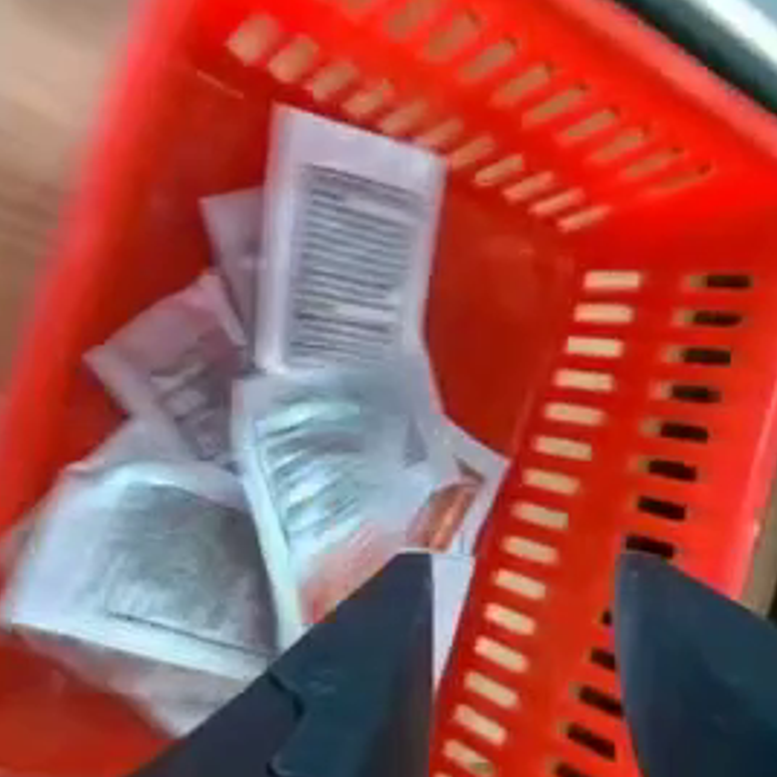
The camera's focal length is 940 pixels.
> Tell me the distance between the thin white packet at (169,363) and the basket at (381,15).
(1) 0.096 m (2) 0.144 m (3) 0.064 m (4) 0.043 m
(3) 0.064 m
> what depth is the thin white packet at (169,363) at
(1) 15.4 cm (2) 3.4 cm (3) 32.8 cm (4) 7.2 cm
(1) 15.4 cm
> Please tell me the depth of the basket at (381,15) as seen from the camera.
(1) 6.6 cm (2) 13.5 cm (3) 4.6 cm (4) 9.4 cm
(2) 13.5 cm
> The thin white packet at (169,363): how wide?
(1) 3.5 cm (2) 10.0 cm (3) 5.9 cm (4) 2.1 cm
(4) 2.1 cm
